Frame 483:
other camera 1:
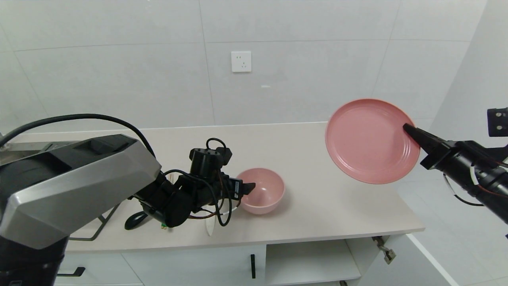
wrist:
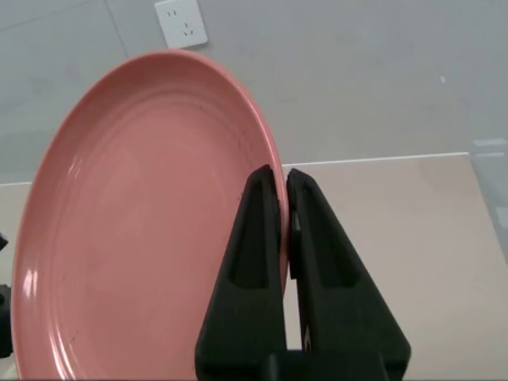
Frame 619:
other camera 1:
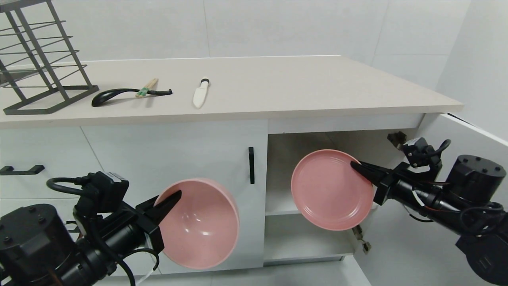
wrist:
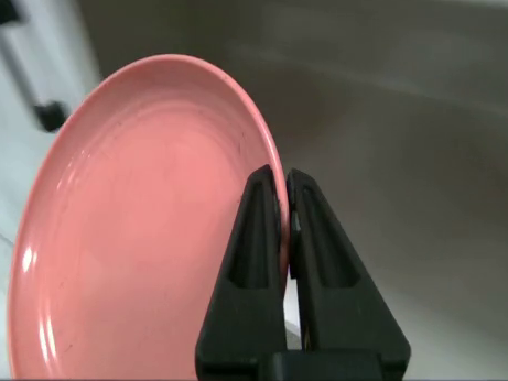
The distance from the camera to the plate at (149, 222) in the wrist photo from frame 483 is 17.5 cm.
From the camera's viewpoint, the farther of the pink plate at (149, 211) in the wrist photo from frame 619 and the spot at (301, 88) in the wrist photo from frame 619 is the spot at (301, 88) in the wrist photo from frame 619.
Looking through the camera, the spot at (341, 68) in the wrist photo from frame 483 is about 61.9 cm away.
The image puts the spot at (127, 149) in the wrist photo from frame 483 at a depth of 18.9 cm.
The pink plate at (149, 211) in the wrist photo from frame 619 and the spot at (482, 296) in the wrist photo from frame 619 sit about 32.8 cm from each other.
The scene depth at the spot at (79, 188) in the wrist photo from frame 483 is 20.2 cm.
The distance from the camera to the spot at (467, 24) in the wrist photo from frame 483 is 52.9 cm.
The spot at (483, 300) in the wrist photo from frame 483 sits 37.4 cm from the camera.
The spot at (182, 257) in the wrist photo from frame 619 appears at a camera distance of 15.4 cm.
